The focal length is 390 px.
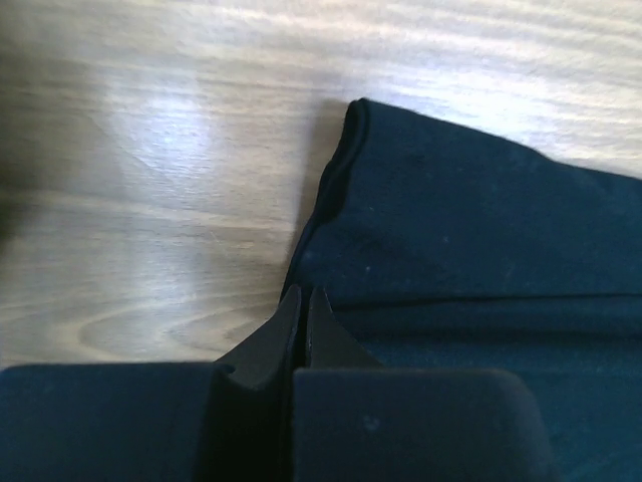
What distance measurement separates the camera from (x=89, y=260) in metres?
0.147

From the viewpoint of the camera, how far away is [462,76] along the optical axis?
0.500 feet

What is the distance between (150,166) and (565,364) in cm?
21.4

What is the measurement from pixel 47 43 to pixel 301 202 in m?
0.098

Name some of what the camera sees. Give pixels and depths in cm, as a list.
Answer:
- black shirt (461,221): 16.3 cm

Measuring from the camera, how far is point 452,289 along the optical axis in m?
0.175

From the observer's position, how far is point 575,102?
165 millimetres

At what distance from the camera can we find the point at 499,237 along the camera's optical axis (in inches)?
6.64

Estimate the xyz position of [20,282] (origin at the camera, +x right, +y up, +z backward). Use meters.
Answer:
(-0.113, -0.013, -0.145)

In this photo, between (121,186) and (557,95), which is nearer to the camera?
(121,186)

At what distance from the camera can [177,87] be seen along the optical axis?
13.5 cm

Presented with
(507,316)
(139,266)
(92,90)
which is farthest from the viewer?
(507,316)

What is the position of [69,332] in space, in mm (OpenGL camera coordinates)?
(-101, -34, -154)

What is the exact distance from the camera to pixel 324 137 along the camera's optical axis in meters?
0.150

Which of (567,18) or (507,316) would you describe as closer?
(567,18)

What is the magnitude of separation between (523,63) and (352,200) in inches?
3.49

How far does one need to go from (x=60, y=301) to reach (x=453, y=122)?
17.0 cm

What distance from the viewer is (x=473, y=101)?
15.6 cm
